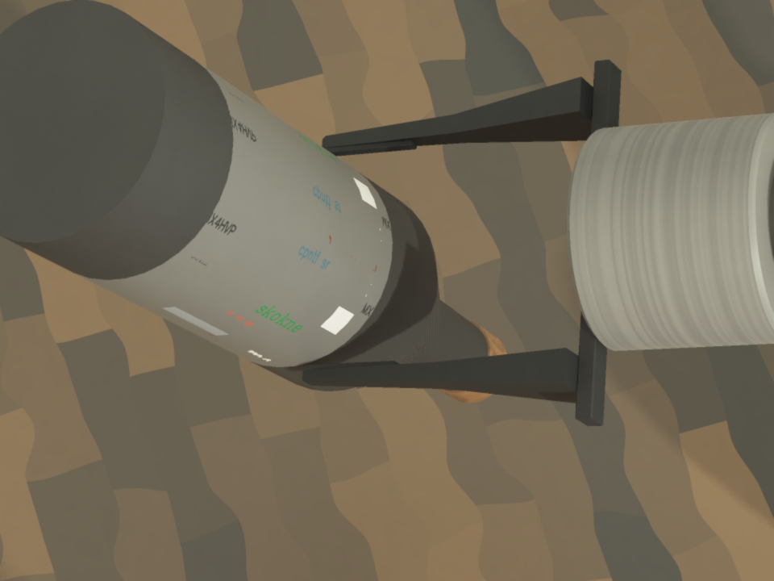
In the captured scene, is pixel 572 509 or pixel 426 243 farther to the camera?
pixel 572 509

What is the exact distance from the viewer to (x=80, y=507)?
1.089 meters

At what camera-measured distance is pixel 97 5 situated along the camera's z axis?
759 mm

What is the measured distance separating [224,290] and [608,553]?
0.331m

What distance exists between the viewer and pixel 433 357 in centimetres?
95.5

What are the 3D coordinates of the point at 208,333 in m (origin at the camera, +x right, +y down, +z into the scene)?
(-0.059, 0.014, 0.836)

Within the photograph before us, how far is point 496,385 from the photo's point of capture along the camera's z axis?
828mm

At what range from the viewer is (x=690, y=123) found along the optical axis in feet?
2.647

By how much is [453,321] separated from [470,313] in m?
0.175

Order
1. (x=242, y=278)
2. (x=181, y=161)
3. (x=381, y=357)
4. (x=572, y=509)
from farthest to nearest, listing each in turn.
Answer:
(x=572, y=509), (x=381, y=357), (x=242, y=278), (x=181, y=161)

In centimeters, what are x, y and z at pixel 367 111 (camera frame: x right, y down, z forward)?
(-0.9, -8.4, 119.2)

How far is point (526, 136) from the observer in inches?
33.88

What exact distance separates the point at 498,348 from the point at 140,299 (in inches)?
9.23

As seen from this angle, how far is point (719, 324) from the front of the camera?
0.792 metres

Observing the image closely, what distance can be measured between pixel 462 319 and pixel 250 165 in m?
0.213

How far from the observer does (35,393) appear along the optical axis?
111.7 cm

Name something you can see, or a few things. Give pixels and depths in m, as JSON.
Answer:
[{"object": "bottle", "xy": [209, 204], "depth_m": 0.766}]

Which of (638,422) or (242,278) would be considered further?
(638,422)
